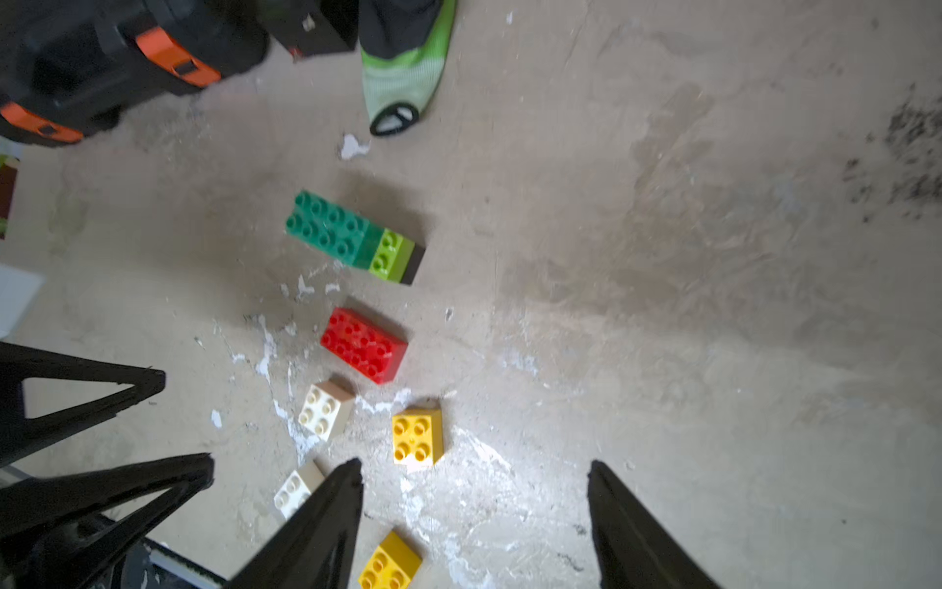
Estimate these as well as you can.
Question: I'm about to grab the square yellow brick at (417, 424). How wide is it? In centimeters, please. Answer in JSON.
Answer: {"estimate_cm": 3.5}

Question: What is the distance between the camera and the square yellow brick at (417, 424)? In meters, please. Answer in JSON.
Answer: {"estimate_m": 0.233}

